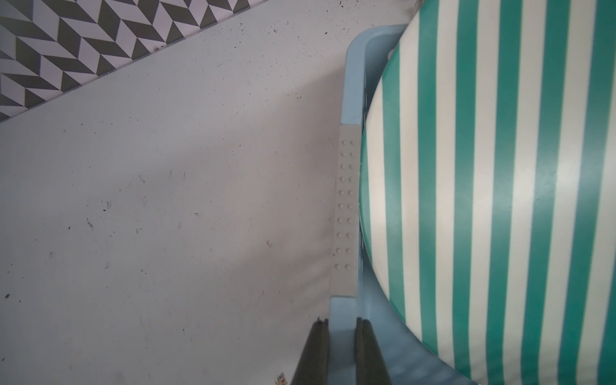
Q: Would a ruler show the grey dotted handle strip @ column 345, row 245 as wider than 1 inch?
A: no
